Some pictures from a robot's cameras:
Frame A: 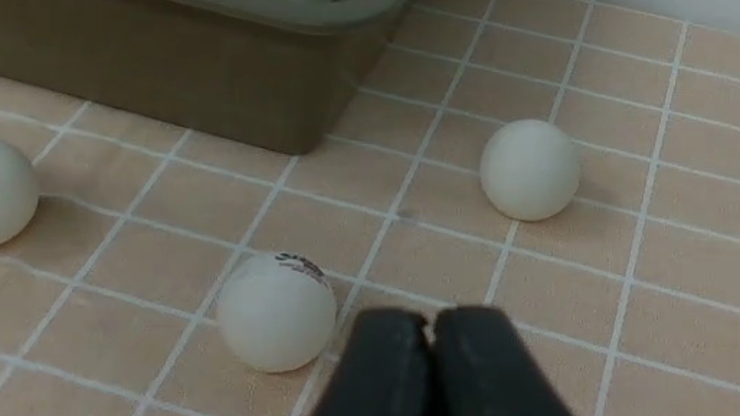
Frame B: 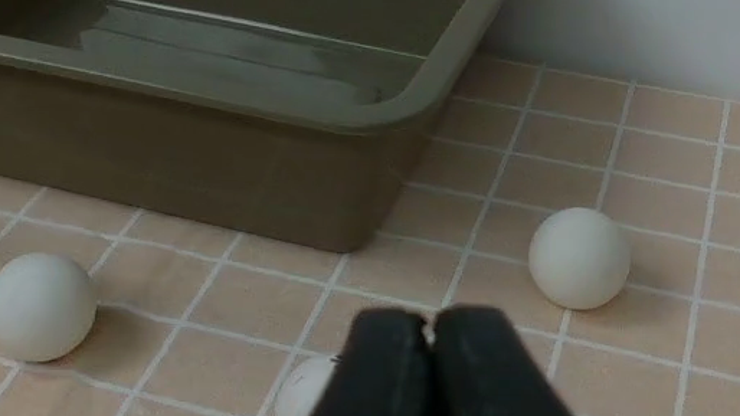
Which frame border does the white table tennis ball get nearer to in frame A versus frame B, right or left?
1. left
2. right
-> 1
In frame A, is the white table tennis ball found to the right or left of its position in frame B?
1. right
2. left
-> 2
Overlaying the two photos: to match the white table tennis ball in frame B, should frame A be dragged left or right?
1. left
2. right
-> 2
